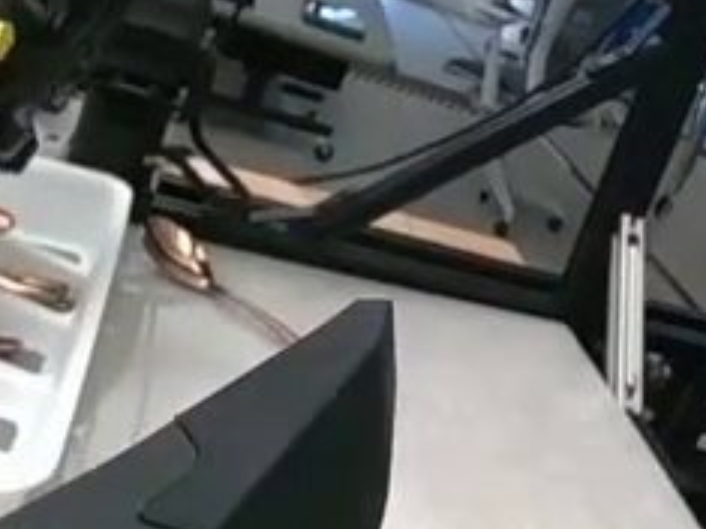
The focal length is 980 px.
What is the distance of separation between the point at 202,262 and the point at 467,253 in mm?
236

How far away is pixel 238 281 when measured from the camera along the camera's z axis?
0.655 m

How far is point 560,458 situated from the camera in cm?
56.2

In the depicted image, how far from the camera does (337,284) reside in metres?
0.696

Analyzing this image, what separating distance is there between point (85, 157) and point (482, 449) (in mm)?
321

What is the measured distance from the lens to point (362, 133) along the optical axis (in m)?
3.810

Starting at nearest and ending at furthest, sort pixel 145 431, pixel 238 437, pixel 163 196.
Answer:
pixel 238 437, pixel 145 431, pixel 163 196

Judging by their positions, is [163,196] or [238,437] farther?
[163,196]

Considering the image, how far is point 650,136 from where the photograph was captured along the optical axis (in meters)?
0.699

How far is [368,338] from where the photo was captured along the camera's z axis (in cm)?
9.4

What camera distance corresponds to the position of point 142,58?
637mm

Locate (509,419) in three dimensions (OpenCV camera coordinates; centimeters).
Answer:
(9.5, 9.3, 59.3)

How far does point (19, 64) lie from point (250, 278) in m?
0.267

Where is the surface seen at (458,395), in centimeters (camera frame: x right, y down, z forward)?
(6.6, 7.9, 60.2)

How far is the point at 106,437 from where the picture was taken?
18.46 inches

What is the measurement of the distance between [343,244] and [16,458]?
0.358 meters

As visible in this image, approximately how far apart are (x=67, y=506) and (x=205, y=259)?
0.585 m

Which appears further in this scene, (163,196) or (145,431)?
(163,196)

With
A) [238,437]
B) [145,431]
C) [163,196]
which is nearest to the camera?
[238,437]

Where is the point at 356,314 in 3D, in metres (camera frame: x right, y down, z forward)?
(0.001, 0.005, 0.101)

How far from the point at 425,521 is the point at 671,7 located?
405 millimetres

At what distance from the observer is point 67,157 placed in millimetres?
671
